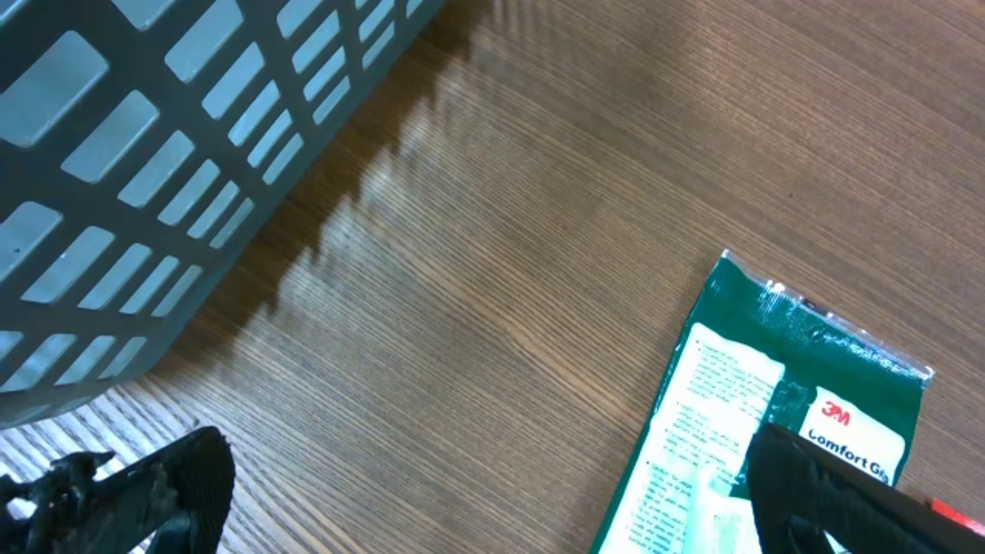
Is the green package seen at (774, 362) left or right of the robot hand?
right

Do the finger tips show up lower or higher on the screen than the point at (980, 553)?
higher

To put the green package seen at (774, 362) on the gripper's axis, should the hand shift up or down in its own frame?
down

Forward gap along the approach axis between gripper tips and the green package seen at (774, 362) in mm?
147

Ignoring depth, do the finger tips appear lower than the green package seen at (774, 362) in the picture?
yes

